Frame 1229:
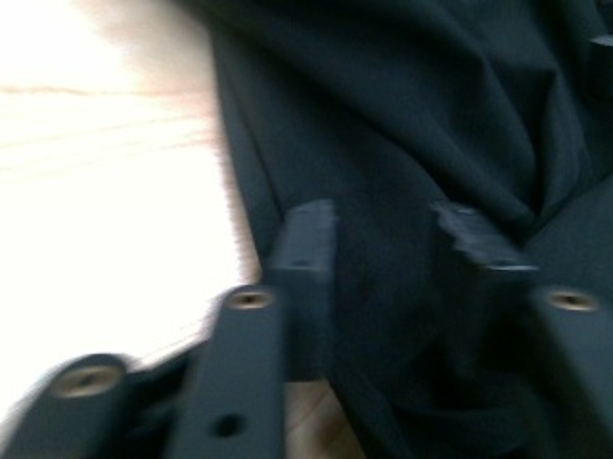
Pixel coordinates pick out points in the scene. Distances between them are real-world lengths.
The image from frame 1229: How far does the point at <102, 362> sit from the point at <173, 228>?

56 millimetres

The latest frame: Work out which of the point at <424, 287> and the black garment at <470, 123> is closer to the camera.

The point at <424, 287>

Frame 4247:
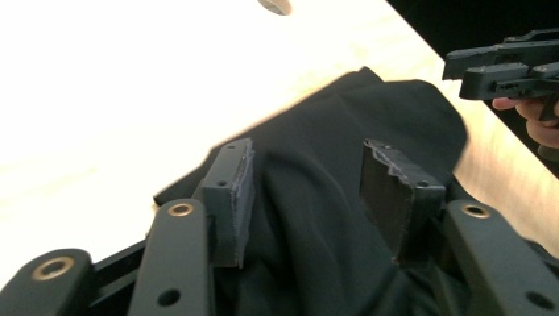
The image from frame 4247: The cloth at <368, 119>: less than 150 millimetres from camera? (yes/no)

No

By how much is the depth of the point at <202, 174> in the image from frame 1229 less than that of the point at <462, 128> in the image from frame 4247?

242 millimetres

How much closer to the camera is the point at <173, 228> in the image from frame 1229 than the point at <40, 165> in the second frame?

36 millimetres

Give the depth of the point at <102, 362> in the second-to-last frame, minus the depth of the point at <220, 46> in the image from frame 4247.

-190 millimetres

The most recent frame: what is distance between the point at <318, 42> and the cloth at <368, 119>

108 millimetres

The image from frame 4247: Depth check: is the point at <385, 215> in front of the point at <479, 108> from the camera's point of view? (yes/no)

Yes

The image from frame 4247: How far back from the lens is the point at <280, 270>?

178 millimetres

